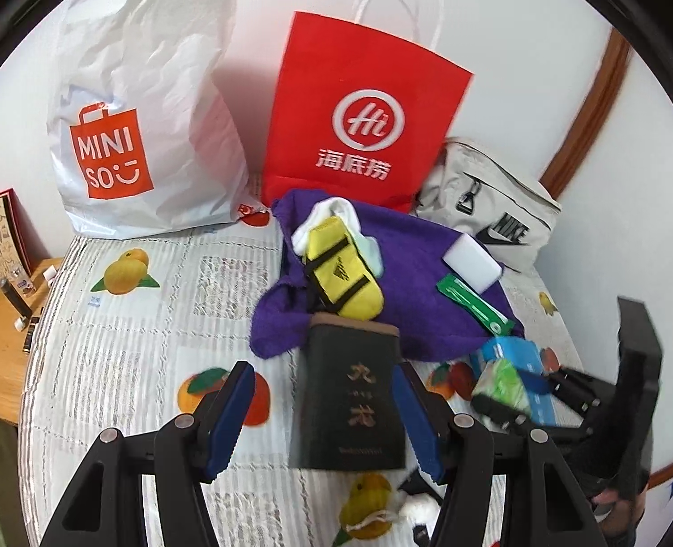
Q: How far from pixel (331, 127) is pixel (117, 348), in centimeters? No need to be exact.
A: 33 centimeters
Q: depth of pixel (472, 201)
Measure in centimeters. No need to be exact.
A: About 41 centimeters.
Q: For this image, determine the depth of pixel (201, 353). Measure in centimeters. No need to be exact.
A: Depth: 22 centimeters.
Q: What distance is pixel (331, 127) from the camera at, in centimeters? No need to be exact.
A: 30 centimeters or so.
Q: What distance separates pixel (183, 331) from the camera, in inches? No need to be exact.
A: Approximately 9 inches.
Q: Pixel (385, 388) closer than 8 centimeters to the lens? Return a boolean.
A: false
